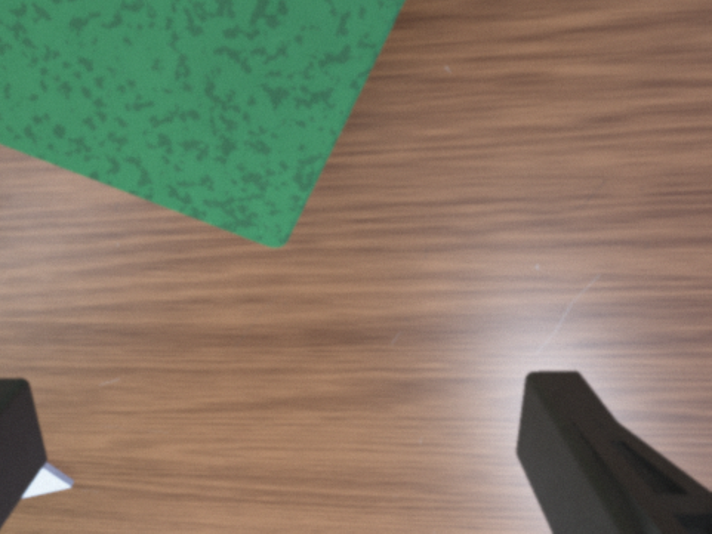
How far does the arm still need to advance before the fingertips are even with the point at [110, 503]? Approx. 14.4 cm.
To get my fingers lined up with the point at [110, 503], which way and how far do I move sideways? Should be 10.8 cm left.
